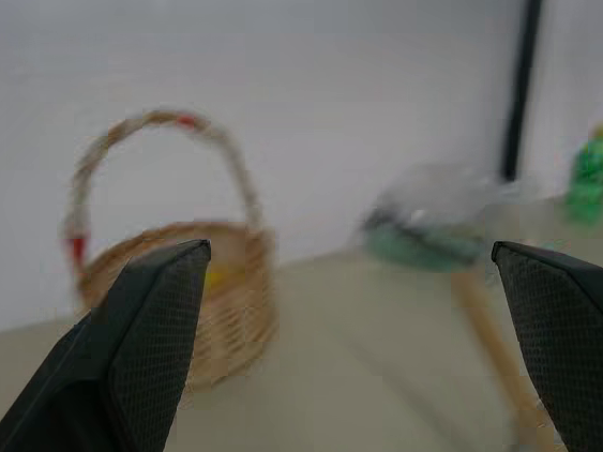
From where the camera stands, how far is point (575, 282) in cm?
7.1

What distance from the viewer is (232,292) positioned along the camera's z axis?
0.414m

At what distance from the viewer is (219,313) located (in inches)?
16.03

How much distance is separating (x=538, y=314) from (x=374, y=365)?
0.367 m

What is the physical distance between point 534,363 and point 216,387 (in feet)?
1.254

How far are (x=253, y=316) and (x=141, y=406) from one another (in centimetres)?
38.4

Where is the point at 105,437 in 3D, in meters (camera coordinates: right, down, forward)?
(-0.029, 0.031, 0.063)

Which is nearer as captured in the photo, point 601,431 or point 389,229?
point 601,431

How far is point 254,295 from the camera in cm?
44.5

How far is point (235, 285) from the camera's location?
1.365 feet

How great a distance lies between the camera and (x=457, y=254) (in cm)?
53.7

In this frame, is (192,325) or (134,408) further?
(192,325)

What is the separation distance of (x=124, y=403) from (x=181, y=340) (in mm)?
22

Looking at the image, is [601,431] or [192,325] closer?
[601,431]

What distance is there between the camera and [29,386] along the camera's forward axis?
6.0 centimetres

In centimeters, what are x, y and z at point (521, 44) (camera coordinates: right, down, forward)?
(44.2, -36.6, 82.8)

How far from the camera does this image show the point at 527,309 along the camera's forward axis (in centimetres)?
8.7
